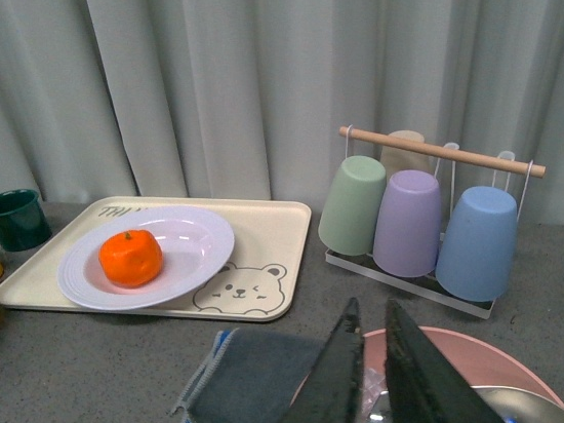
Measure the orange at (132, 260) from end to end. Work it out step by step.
Physical size: about 7.3 cm
Opposite edges: (119, 233), (144, 283)
Size in the image = sqrt((144 - 119)^2 + (283 - 233)^2) = 56 px
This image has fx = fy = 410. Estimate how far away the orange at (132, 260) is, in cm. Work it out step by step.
Depth = focal length * physical size / size in the image = 410 * 7.3 / 56 = 53.4 cm
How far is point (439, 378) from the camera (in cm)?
7.3
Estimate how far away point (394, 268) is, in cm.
46.8
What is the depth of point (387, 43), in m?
0.587
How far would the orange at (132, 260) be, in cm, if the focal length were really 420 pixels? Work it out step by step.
Depth = focal length * physical size / size in the image = 420 * 7.3 / 56 = 54.8 cm
